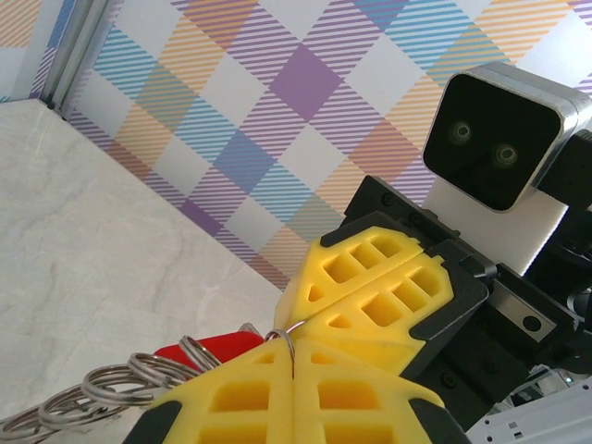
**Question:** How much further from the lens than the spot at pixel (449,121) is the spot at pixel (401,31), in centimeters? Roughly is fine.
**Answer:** 40cm

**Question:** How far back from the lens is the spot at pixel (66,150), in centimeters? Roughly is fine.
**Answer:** 56cm

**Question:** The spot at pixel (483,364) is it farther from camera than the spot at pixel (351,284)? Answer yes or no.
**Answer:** yes

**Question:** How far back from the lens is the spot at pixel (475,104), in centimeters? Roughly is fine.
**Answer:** 13cm

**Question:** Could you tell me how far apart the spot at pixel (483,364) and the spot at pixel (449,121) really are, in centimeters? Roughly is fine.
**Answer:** 10cm

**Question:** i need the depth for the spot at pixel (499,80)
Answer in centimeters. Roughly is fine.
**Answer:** 12cm

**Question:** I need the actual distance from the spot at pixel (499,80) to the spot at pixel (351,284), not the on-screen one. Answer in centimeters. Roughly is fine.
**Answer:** 9cm

